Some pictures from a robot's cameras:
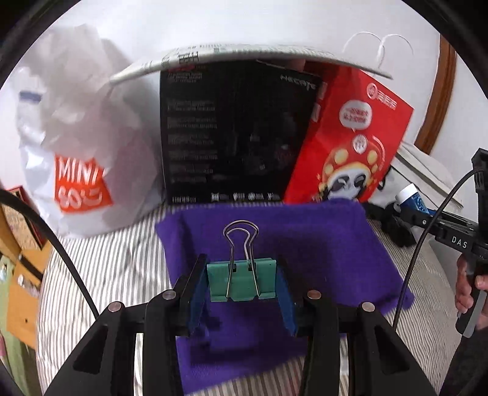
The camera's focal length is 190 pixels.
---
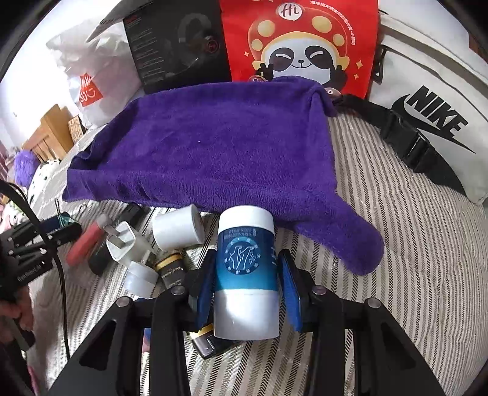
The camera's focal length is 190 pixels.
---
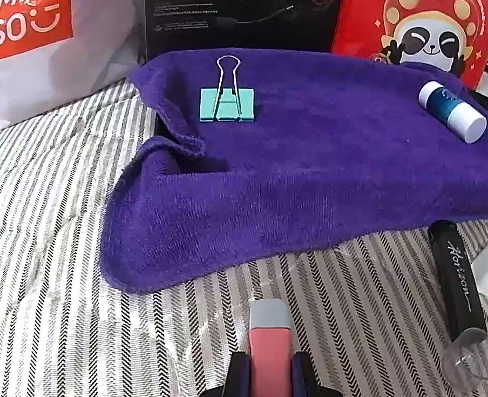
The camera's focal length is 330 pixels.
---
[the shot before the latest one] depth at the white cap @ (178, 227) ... 117 millimeters
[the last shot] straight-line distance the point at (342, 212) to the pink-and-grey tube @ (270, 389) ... 97 millimeters
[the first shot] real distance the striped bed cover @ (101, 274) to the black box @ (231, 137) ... 266 millimeters
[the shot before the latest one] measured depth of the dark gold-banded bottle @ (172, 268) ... 117 millimeters
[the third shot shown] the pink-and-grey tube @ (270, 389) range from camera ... 94 millimeters
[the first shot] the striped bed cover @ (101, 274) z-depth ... 196 millimeters
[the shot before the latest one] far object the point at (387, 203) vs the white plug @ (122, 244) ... the point at (387, 203)
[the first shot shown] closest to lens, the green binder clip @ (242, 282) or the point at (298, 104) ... the green binder clip @ (242, 282)
